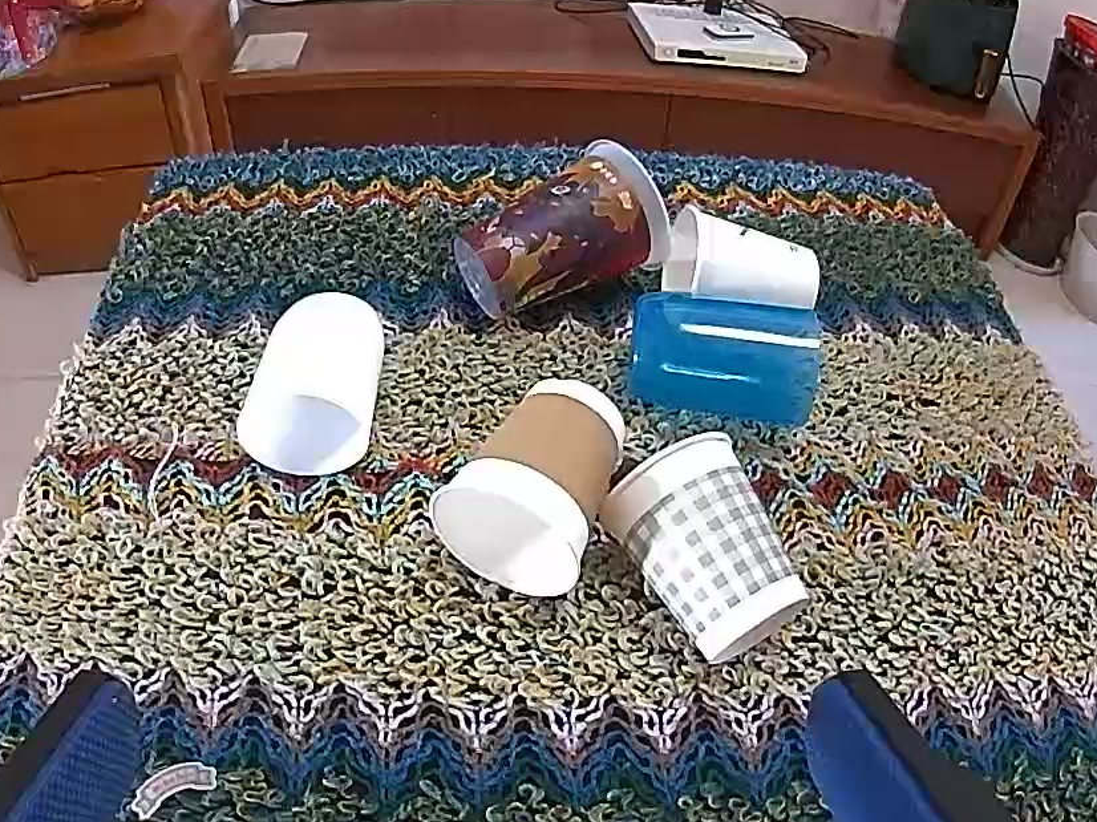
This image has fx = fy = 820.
If the blue cup at pixel [725, 357] were picked up and set down at the brown-sleeved cup at pixel [533, 484], it would have traveled across the image to the left.
Sliding the plain white cup at pixel [314, 384] over to the grey checked cup at pixel [705, 543] would move it in the image in this vertical direction: down.
the on-screen vertical direction for getting the blue cup at pixel [725, 357] to the wooden TV cabinet at pixel [596, 92] is up
If the robot picked up the plain white cup at pixel [314, 384], it would carry it to the grey checked cup at pixel [705, 543] by moving it to the right in the frame.
For the plain white cup at pixel [314, 384] to get to the wooden TV cabinet at pixel [596, 92], it must be dragged across the image to the right.
Compared with the plain white cup at pixel [314, 384], the dark patterned cup at pixel [559, 235] sits to the right in the photo.
If the small white cup at pixel [743, 258] were picked up and set down at the plain white cup at pixel [314, 384], it would have traveled across the image to the left.
